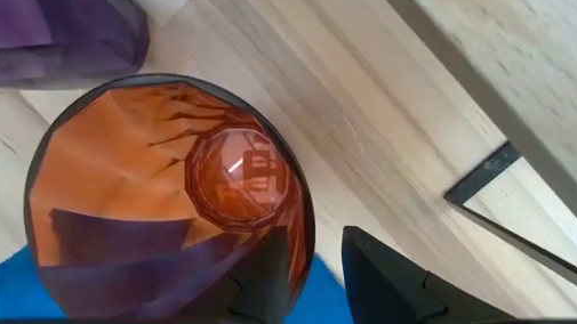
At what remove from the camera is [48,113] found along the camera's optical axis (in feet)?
0.733

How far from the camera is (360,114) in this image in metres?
0.205

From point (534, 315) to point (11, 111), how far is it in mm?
335

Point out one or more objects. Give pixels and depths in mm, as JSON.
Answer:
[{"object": "black leg", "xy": [482, 175], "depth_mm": 201}]

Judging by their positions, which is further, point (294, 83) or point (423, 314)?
point (294, 83)

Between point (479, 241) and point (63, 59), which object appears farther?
point (479, 241)

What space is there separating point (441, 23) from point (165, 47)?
0.151 meters

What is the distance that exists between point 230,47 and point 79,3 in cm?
8.0

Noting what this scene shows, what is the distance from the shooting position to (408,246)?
21.1 cm

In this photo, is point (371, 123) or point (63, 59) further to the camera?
point (371, 123)

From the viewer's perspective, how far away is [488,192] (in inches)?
7.95

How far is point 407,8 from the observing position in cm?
19.6

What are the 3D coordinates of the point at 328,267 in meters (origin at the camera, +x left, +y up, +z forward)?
(-0.024, -0.063, 0.216)

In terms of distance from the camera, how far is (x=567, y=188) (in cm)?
19.8

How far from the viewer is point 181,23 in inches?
8.24

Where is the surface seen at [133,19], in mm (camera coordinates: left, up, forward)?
(81, 74, 192)

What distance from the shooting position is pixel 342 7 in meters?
0.199

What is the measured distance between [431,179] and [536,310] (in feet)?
0.323
